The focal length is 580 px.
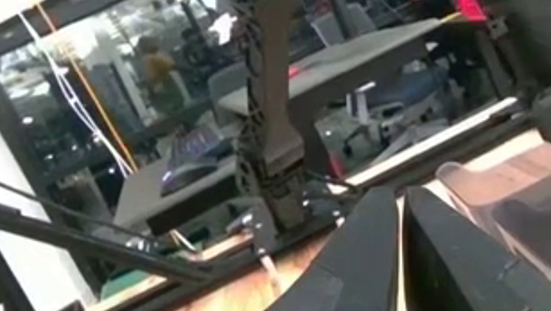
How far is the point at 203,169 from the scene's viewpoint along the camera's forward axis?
1272 mm

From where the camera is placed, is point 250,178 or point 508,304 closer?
point 508,304

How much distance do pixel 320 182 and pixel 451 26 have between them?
2129 millimetres

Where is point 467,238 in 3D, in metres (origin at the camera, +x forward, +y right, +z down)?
(0.079, 0.027, 0.011)

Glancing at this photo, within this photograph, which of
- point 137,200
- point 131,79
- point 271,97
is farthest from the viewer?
point 131,79

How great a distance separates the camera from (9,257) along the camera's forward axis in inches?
32.88

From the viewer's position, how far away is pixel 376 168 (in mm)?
901

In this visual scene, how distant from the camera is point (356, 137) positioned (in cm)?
317.6

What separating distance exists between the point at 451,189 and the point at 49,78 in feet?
11.720

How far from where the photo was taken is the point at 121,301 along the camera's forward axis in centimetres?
89.0

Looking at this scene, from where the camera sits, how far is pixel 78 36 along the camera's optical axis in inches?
144.24

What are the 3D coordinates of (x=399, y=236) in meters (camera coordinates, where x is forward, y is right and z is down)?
(0.084, 0.018, 0.012)

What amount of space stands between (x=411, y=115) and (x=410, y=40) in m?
2.132

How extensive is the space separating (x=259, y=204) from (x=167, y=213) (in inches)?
18.73

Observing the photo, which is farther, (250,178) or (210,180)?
(210,180)

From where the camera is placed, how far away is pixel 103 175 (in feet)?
12.502

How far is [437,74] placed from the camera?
3276 millimetres

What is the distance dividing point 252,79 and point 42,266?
3254 millimetres

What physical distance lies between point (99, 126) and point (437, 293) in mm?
3814

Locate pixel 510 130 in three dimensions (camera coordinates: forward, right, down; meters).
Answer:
(0.801, 0.337, -0.036)

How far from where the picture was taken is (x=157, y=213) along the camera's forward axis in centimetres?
123.4

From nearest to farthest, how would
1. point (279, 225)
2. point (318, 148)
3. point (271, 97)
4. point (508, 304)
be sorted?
point (508, 304) < point (271, 97) < point (279, 225) < point (318, 148)

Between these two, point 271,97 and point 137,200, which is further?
point 137,200
